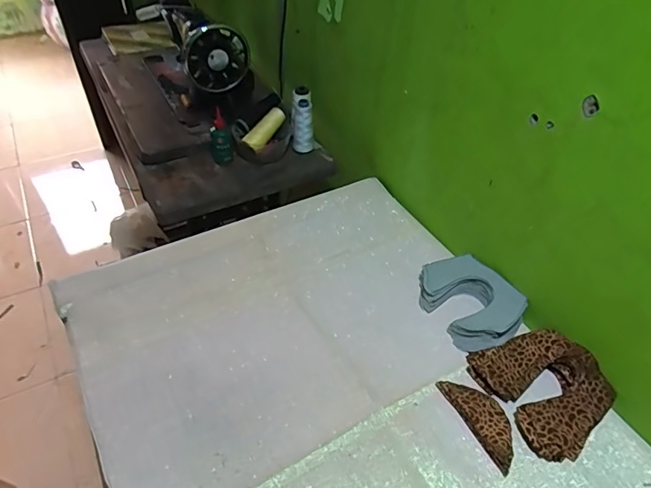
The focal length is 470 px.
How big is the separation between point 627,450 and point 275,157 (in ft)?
2.542

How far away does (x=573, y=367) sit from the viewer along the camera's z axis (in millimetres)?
622

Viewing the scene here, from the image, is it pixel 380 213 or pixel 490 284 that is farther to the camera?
pixel 380 213

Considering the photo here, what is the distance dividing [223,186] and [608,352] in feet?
2.335

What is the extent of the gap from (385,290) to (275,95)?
19.59 inches

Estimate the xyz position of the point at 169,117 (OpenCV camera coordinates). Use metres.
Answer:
(-0.351, -0.286, 1.063)

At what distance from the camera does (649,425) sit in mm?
593

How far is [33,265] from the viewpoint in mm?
1722

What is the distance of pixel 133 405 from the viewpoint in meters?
0.608

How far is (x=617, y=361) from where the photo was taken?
0.609 metres

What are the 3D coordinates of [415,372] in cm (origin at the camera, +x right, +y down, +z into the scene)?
(12.7, 18.0, 66.1)

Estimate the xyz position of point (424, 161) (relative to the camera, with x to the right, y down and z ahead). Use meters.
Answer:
(0.174, -0.147, 0.835)

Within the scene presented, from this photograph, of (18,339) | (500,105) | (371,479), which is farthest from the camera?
(18,339)

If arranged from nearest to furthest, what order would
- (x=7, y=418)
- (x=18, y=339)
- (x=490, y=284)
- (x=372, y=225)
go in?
(x=490, y=284)
(x=372, y=225)
(x=7, y=418)
(x=18, y=339)

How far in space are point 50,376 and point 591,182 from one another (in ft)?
4.942

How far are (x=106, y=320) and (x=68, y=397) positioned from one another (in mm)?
867

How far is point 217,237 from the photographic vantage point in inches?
32.23

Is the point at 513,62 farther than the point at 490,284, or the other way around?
the point at 490,284

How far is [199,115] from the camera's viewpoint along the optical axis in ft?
3.487

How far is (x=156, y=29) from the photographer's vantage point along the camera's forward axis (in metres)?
1.350

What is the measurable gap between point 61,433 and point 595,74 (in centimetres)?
148.0

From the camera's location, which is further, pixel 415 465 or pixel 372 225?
pixel 372 225

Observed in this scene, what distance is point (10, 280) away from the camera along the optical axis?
1664mm
